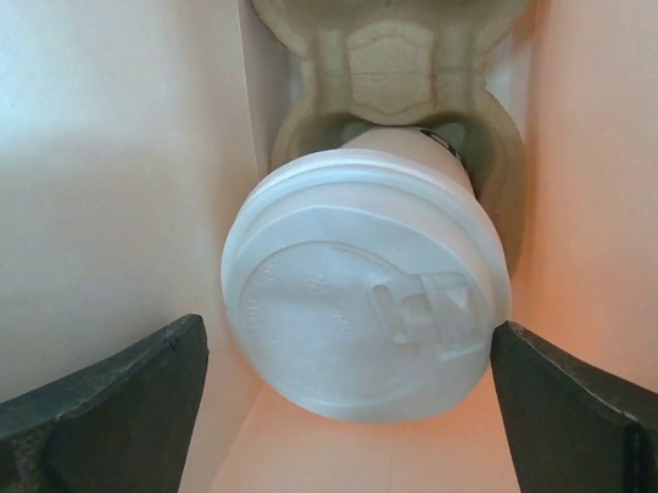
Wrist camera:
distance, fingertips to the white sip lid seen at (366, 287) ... 0.9 in
